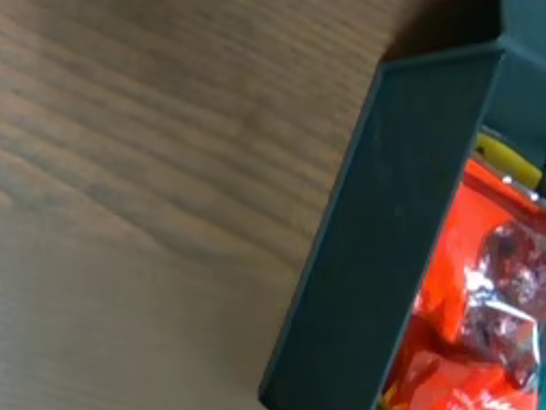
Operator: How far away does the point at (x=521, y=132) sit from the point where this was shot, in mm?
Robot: around 388 mm
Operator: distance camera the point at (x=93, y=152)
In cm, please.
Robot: around 31.0 cm
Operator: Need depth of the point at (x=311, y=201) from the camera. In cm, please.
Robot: around 36.1 cm
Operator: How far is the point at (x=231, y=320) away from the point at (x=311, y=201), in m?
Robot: around 0.072 m
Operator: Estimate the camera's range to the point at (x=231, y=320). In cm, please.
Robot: around 34.8 cm
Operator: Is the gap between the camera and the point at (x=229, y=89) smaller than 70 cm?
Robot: yes
